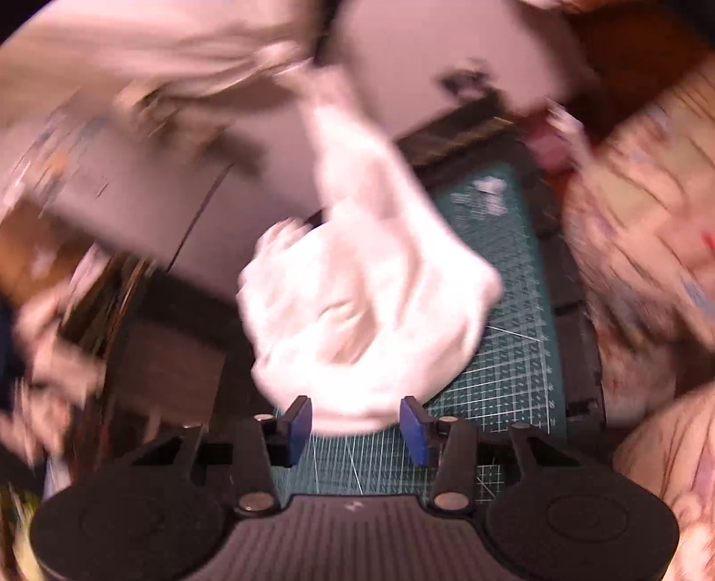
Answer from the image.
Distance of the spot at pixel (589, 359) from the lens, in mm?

The camera is 139mm from the spot at pixel (589, 359).

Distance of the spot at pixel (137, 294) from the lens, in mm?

The camera is 909mm from the spot at pixel (137, 294).

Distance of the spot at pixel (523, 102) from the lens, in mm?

The camera is 776mm from the spot at pixel (523, 102).

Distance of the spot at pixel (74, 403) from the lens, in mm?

The camera is 688mm from the spot at pixel (74, 403).

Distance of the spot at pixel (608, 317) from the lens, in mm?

The camera is 215mm from the spot at pixel (608, 317).

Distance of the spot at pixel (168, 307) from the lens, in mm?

The camera is 1387mm from the spot at pixel (168, 307).

